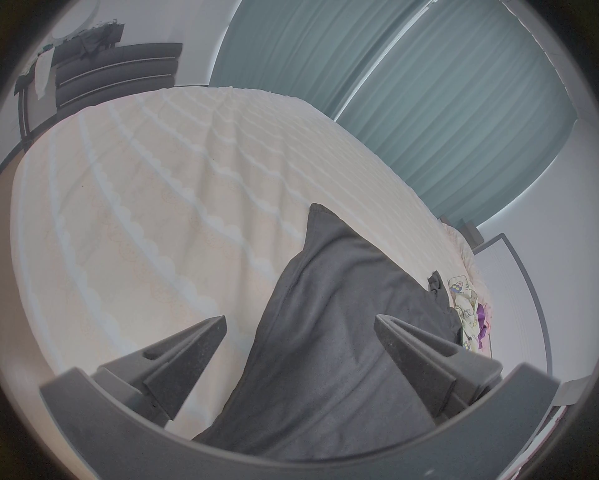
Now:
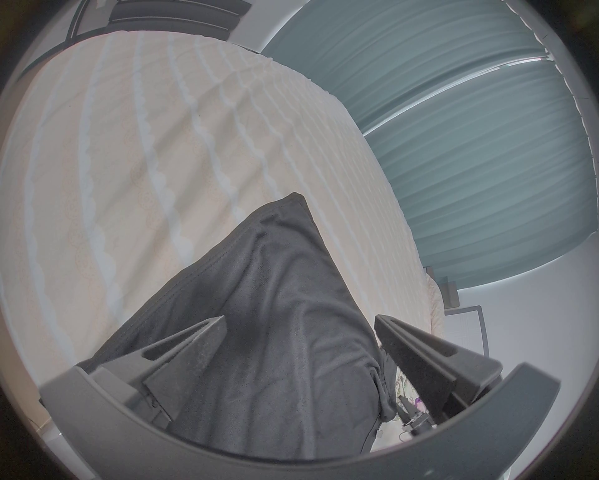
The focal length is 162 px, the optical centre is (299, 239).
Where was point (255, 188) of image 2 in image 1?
[288, 202]
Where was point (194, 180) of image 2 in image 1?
[244, 212]
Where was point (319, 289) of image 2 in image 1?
[367, 262]
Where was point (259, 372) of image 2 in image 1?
[354, 340]
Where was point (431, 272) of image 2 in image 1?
[446, 220]
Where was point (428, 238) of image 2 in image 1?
[432, 190]
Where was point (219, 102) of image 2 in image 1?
[222, 143]
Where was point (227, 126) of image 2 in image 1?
[240, 160]
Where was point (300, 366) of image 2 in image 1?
hidden
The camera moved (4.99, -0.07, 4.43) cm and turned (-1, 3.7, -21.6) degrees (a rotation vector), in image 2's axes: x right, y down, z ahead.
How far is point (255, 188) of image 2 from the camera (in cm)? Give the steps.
Same point in image 1: (288, 202)
Lens distortion: small
With the camera's turn undone = (288, 202) rotated by (1, -3.7, 21.6) degrees = (293, 196)
Disparity in x = 293 − 255 = 38 px
Pixels from centre = 293 − 299 = -6 px
Depth = (focal length × move right − pixels from centre × move ahead) ÷ disparity = (162 × 4.99 − (-6) × 4.43) ÷ 38 = (808.38 − (-26.58)) ÷ 38 = 834.96 ÷ 38 = 22.0 cm
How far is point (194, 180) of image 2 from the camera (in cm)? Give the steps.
Same point in image 1: (244, 212)
Lens distortion: too large to triangulate
Estimated depth ≈ 15.4 cm
